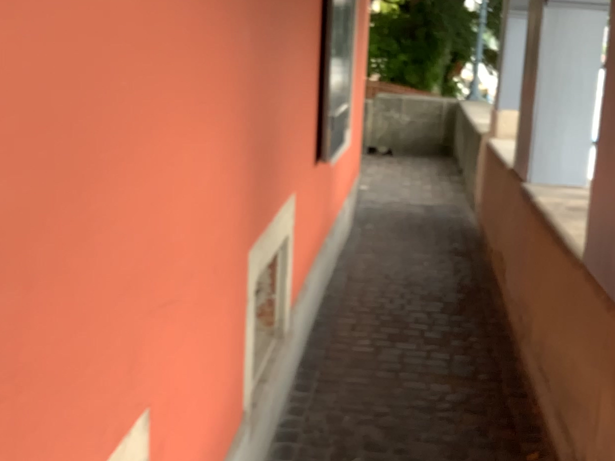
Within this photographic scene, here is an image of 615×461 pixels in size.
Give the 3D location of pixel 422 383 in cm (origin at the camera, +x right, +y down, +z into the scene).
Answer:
(48, 63, 335)

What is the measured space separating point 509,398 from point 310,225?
1154mm

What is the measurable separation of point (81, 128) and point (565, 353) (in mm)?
2150

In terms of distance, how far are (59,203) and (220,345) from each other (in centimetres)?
105

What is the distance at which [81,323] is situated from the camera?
109cm

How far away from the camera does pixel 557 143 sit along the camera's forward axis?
4.07m

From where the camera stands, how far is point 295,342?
3423mm

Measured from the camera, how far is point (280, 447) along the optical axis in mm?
2793

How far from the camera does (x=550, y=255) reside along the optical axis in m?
3.17

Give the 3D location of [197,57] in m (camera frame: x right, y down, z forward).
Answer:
(-0.21, -0.33, 1.56)

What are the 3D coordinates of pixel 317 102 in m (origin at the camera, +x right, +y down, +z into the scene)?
(0.05, -0.57, 3.59)

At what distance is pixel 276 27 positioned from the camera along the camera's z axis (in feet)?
8.07

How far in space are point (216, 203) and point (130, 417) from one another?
621 millimetres

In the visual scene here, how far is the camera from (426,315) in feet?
13.8

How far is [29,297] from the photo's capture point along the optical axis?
92 centimetres

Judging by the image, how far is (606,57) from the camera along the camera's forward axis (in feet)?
7.75
